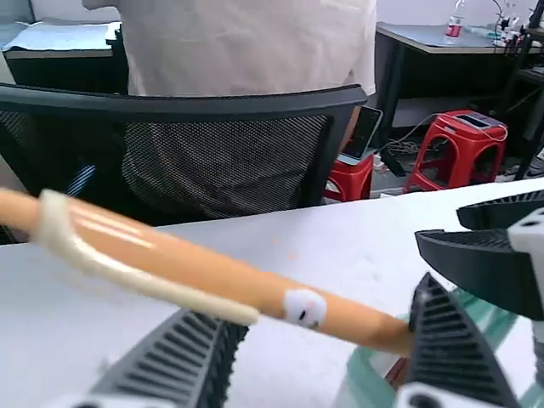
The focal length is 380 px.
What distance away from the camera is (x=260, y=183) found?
53.4 centimetres

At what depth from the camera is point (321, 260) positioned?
0.43m

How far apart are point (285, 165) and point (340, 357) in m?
0.27

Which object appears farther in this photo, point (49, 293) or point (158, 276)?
point (49, 293)

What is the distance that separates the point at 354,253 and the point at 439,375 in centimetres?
36.1

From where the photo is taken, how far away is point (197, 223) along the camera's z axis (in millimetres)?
477

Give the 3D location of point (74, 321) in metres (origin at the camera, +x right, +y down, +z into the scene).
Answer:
(-0.183, 0.108, 0.357)

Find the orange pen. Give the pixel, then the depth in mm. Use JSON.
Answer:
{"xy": [188, 268], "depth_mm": 92}

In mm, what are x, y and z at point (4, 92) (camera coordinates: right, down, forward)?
(-273, -115, 392)

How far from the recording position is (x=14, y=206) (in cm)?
8.6

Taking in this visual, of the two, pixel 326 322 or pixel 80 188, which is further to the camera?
pixel 80 188

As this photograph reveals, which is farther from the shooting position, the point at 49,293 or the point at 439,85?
the point at 439,85

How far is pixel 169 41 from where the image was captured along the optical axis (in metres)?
0.47

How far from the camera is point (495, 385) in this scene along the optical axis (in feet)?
0.26

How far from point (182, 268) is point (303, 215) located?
0.41 metres

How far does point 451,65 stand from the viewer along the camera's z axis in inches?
78.49

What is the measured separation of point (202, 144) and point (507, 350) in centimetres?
37.7

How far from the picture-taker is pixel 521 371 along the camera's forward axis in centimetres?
32.6
